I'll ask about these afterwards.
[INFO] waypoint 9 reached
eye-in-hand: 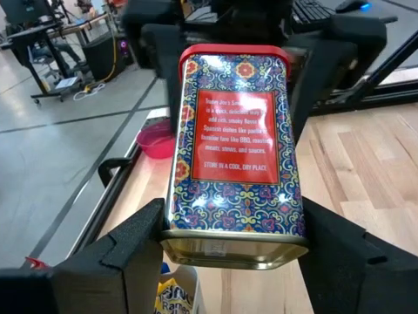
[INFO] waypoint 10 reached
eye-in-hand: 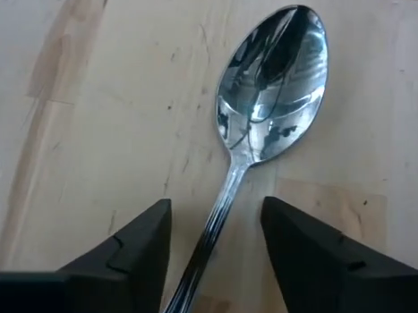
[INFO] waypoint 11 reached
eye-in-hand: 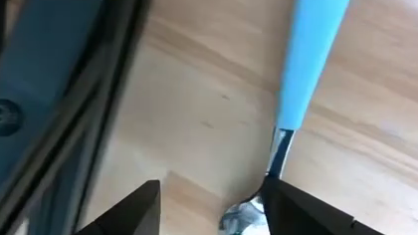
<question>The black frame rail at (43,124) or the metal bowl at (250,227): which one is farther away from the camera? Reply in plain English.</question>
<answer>That would be the metal bowl.</answer>
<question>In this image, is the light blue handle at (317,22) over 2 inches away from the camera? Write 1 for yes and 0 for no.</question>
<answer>1</answer>
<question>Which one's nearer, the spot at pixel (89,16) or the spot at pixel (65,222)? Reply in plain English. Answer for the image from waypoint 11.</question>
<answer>The spot at pixel (89,16) is closer to the camera.</answer>
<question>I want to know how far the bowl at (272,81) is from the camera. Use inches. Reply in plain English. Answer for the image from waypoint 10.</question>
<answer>It's roughly 4.2 inches from the lens.</answer>
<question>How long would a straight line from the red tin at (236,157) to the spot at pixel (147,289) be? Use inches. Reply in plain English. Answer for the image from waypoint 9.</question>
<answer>Roughly 1.9 inches.</answer>
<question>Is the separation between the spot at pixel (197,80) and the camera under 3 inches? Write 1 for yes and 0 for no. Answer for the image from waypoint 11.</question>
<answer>0</answer>
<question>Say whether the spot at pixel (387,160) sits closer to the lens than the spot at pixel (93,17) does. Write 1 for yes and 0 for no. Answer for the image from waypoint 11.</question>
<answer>0</answer>
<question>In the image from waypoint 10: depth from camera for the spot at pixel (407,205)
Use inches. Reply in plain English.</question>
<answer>Somewhere near 4.4 inches.</answer>
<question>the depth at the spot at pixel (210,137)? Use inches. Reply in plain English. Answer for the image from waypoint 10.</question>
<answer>The depth is 4.6 inches.</answer>
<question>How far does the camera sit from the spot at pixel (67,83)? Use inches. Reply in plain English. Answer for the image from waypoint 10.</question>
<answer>About 4.7 inches from the camera.</answer>
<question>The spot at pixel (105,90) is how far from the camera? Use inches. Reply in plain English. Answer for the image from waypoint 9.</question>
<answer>About 155.1 inches from the camera.</answer>
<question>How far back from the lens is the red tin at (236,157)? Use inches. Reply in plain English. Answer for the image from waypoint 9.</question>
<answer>Looks like 3.7 inches.</answer>
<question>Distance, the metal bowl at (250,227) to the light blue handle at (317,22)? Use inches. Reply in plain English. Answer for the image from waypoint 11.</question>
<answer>About 3.1 inches apart.</answer>
